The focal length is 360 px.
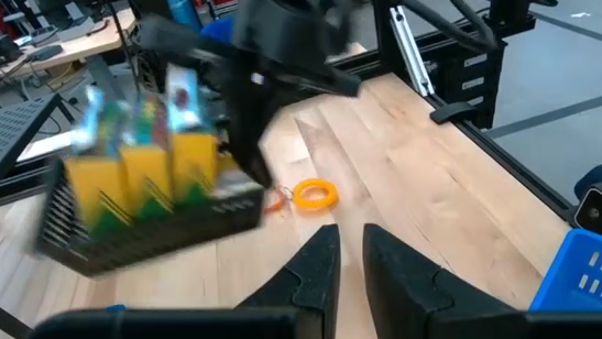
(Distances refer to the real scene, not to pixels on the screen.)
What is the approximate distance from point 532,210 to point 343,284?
0.20 metres

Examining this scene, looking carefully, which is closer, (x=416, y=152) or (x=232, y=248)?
(x=232, y=248)

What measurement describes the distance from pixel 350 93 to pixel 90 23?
81.53 inches

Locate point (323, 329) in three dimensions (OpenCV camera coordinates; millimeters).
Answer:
(4, 28, 60)

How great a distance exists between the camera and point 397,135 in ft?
1.58

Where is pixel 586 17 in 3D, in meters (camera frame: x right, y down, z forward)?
(2.010, -1.076, 2.414)

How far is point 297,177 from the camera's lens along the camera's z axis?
1.519ft

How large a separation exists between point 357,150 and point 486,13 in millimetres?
419

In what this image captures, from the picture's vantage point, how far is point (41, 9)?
270.3cm

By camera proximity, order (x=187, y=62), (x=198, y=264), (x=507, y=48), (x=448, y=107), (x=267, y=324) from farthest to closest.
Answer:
(x=507, y=48) > (x=448, y=107) > (x=198, y=264) > (x=187, y=62) > (x=267, y=324)

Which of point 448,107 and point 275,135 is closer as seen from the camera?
point 448,107

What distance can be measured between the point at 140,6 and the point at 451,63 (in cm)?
50.6

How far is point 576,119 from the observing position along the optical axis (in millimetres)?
1632

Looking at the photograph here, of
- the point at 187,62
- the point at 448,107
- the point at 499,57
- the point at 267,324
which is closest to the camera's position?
the point at 267,324

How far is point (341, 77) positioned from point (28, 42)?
216.2 cm

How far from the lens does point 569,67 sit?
1.98 metres

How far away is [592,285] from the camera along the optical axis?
0.829ft

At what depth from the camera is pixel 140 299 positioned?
0.37 metres

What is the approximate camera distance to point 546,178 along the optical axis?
4.594 ft

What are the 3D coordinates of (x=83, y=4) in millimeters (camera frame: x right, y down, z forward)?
(-1205, -912, 2054)

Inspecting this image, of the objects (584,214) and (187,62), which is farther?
(584,214)

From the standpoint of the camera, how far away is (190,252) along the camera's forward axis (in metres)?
0.41

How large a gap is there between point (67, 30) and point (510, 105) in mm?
2317
